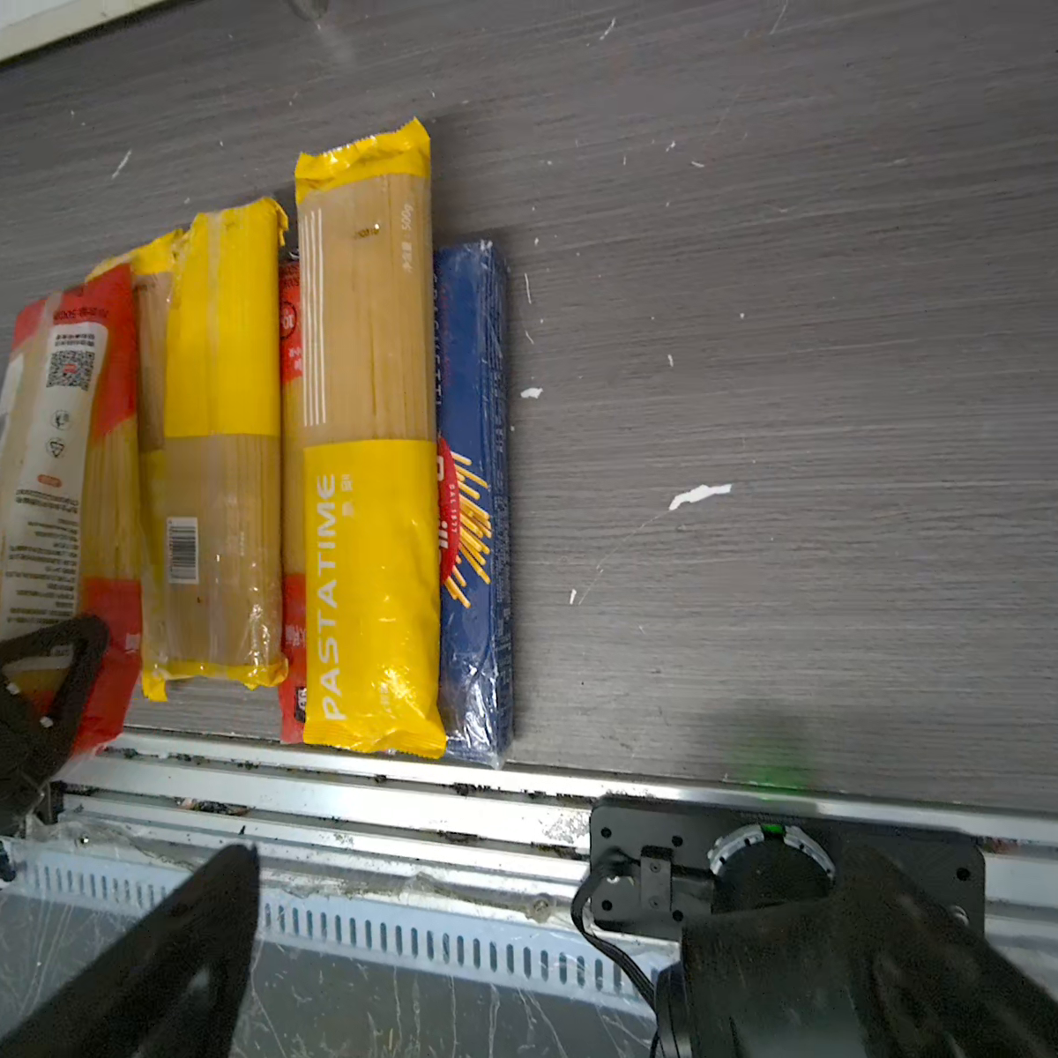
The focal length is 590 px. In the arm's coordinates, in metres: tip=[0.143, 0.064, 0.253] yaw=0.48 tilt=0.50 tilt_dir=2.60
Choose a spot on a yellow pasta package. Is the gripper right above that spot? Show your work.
Yellow pasta package: at (362, 519)
Where the gripper would land: (687, 610)
Gap right in the picture ≈ -0.163 m
Gap up in the picture ≈ 0.048 m
Picture right, in the arm's axes = (cos(yaw), sin(yaw)) = (cos(0.48), sin(0.48)) = (0.887, 0.462)
Picture up, in the arm's axes = (-sin(yaw), cos(yaw)) = (-0.462, 0.887)
Move = gap right * picture right + gap up * picture up = -0.163 * (0.887, 0.462) + 0.048 * (-0.462, 0.887) = (-0.167, -0.033) m
Goal = tip + move = (0.143, 0.064) + (-0.167, -0.033) = (-0.024, 0.031) m
Length of the move = sqrt((-0.167)^2 + (-0.033)^2) = 0.170 m
Lined up (within 0.02 m)? 0.170 >= 0.02, so no
